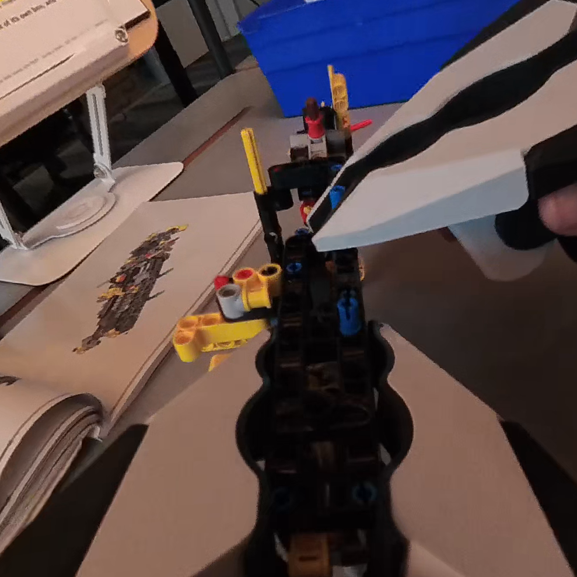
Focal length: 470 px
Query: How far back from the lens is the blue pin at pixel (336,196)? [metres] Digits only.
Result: 0.154
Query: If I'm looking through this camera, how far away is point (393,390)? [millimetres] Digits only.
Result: 99
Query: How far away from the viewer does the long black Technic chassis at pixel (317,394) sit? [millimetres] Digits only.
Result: 106
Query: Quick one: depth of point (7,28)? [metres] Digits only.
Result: 0.465
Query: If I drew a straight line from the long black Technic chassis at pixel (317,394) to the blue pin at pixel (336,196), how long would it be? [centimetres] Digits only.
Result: 7.2
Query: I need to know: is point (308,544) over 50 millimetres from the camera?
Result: Yep.
